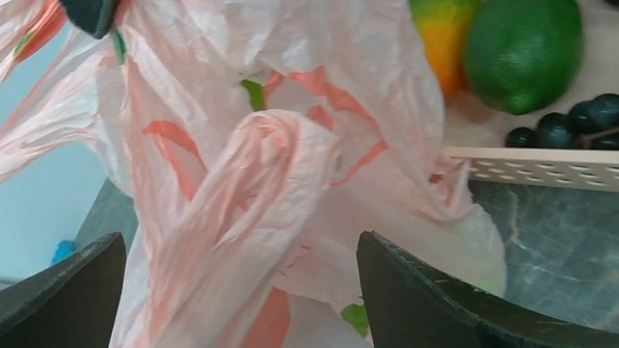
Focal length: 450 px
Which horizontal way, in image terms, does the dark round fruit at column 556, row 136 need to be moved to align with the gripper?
left
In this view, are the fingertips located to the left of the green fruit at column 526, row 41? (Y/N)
Y
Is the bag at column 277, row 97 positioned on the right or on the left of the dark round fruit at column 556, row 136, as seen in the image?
left
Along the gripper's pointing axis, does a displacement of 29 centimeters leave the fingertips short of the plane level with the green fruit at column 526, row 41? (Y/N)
N
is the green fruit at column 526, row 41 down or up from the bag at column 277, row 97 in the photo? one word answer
up
